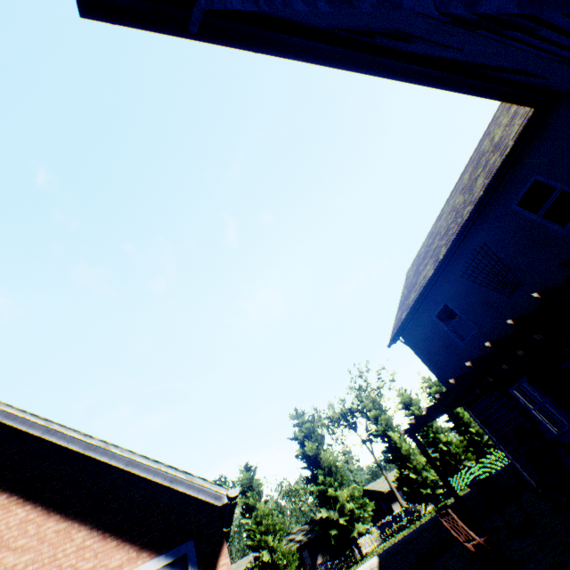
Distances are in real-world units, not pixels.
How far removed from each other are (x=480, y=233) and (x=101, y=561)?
518 inches

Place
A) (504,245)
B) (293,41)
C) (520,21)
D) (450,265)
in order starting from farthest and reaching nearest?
1. (450,265)
2. (504,245)
3. (293,41)
4. (520,21)

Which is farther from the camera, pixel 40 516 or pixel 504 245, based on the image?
pixel 504 245

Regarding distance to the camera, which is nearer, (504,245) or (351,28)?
(351,28)

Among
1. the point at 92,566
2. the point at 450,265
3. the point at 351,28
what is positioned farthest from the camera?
the point at 450,265

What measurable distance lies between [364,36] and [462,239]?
8413 mm

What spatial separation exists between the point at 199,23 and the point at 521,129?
9.15 meters

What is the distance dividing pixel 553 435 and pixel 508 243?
608cm

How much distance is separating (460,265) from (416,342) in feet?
13.6

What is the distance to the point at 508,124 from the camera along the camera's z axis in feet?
32.7

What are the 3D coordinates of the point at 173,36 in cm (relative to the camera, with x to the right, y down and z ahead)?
(-151, -336, 385)

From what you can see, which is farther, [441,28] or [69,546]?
[69,546]

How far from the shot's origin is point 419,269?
14906 millimetres

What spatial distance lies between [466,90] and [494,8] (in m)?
7.33

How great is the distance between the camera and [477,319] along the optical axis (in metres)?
10.3

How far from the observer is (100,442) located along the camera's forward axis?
21.0 feet

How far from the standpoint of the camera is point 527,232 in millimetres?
8602

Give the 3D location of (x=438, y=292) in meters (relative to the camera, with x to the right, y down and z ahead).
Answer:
(6.25, 0.31, 11.59)

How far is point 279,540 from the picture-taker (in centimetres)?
2481

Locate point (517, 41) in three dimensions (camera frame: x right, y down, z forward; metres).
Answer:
(1.64, -1.72, 2.01)

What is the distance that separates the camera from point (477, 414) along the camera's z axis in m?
10.9

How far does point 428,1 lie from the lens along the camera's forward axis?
916 mm

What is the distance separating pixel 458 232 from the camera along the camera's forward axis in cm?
1005
